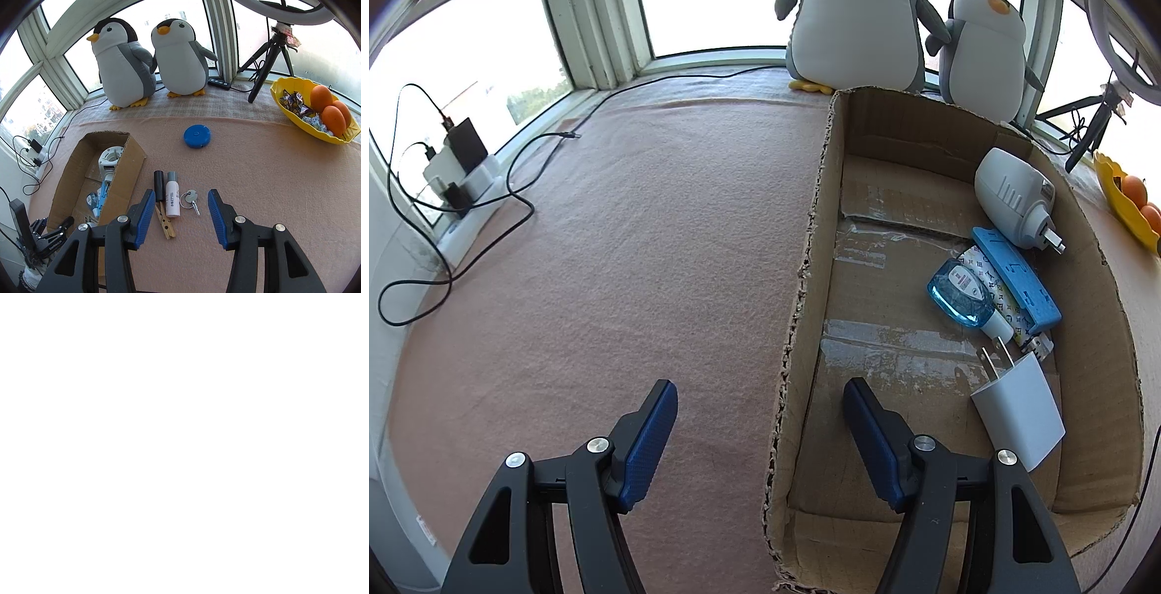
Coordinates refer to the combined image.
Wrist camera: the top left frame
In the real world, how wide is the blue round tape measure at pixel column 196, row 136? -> 51 mm
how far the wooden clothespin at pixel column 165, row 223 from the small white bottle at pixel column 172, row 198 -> 38 mm
